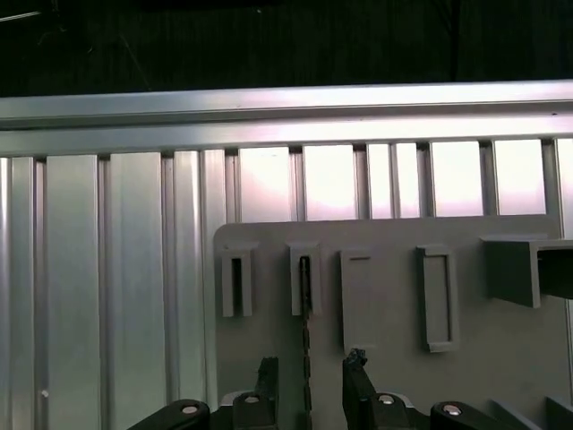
Question: the ram at (304, 305) or the point at (299, 143) nearer to camera
Answer: The ram at (304, 305)

Question: The point at (18, 29) closer than the point at (75, 98)? (Y/N)
Answer: N

Question: distance from camera to the fixture at (394, 305)? Report lengths in millimeters.
Answer: 208 mm

